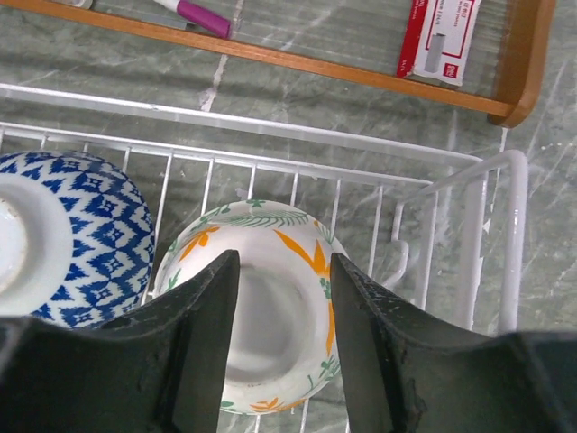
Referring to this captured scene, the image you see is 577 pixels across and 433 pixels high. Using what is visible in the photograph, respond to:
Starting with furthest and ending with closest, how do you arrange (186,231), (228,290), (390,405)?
(186,231)
(228,290)
(390,405)

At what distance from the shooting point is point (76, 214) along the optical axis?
0.164m

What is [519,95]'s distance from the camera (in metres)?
0.232

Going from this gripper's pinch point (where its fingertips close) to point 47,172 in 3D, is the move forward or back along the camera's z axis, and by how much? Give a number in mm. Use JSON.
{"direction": "forward", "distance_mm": 19}

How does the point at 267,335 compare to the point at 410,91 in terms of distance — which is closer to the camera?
the point at 267,335

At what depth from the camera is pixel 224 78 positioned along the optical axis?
0.878 feet

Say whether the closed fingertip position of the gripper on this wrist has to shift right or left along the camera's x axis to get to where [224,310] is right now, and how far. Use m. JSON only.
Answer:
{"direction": "left", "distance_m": 0.023}

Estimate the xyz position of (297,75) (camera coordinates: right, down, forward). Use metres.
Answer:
(0.007, -0.110, 0.269)

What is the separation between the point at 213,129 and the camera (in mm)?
263

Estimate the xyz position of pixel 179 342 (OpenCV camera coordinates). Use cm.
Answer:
(-2.3, 2.6, 7.4)

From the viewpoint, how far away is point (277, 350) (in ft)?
0.518

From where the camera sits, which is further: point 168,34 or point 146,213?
point 168,34

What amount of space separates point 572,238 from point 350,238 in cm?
16.6

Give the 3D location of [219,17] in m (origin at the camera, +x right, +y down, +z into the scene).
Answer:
(-0.051, -0.150, 0.261)

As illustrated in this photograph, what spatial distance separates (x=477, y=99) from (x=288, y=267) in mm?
182

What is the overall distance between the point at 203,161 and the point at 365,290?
18.9 centimetres

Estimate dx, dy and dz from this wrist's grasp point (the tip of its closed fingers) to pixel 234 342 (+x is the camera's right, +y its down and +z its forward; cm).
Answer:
(-2.5, 3.6, 0.7)

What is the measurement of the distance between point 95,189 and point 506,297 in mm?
181

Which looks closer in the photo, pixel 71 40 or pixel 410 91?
pixel 410 91

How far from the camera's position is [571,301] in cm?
25.4

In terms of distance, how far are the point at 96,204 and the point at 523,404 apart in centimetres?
18.1

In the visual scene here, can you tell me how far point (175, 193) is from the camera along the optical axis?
0.846 feet

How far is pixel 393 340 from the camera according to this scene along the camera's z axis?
67 mm

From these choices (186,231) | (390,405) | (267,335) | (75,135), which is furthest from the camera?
(75,135)

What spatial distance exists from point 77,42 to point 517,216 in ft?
1.027

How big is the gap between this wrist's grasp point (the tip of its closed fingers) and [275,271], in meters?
0.011

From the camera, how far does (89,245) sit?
0.535ft
